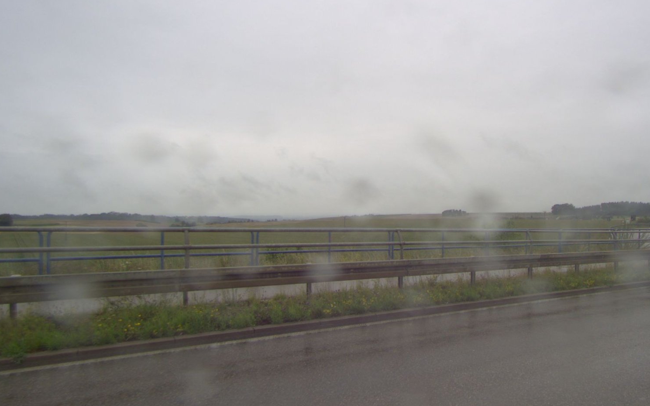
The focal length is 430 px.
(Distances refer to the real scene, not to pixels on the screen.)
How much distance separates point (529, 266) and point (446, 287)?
3283mm

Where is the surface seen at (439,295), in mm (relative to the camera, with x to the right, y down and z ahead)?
(2131, 1646, 7785)

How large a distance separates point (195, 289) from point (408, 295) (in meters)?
3.59

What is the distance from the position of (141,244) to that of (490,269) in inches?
293

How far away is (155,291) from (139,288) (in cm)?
28

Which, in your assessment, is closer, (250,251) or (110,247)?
(110,247)

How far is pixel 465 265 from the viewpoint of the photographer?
8.70 metres

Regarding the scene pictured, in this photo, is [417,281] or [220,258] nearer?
[417,281]

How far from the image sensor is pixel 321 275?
7088mm

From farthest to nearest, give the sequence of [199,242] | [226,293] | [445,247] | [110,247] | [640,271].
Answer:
[445,247], [640,271], [226,293], [199,242], [110,247]

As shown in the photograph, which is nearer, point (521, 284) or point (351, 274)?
point (351, 274)

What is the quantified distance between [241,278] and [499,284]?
17.8 ft

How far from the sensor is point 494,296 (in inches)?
322

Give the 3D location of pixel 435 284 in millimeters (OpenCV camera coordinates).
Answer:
(2273, 1600, 8630)

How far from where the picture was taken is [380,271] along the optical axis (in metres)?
7.69

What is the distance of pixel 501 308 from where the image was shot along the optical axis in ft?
28.1

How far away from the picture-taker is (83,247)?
5910 mm

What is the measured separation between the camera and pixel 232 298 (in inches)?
279

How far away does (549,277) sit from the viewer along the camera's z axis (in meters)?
10.1

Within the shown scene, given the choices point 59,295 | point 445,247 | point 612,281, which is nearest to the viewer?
point 59,295

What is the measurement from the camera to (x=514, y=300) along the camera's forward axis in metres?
8.40

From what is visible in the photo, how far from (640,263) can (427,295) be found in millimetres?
9157

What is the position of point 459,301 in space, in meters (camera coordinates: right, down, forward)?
(2.53, 1.77, 7.80)
